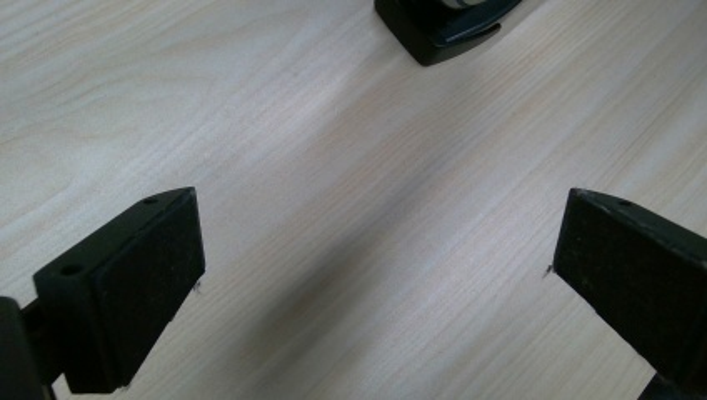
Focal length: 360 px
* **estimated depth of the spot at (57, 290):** 5.4 centimeters
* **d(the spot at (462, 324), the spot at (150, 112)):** 16.2 centimeters
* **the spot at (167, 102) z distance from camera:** 15.6 centimeters
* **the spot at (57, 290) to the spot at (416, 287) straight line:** 12.8 centimeters
